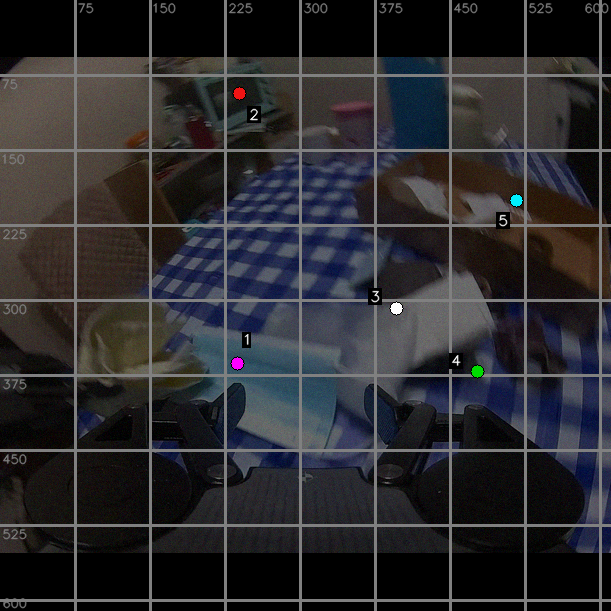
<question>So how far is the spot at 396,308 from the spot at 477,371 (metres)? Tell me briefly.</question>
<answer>Somewhere around 0.098m.</answer>
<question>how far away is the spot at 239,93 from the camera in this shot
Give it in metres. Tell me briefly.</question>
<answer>Roughly 0.986m from the viewpoint.</answer>
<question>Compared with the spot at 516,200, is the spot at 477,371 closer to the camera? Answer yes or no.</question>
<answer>Yes</answer>
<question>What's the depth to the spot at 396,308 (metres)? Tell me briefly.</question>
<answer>Close to 0.233m.</answer>
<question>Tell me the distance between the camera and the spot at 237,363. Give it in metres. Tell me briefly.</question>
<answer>Maybe 0.265m.</answer>
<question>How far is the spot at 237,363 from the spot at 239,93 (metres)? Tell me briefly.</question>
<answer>My estimate is 1.333m.</answer>
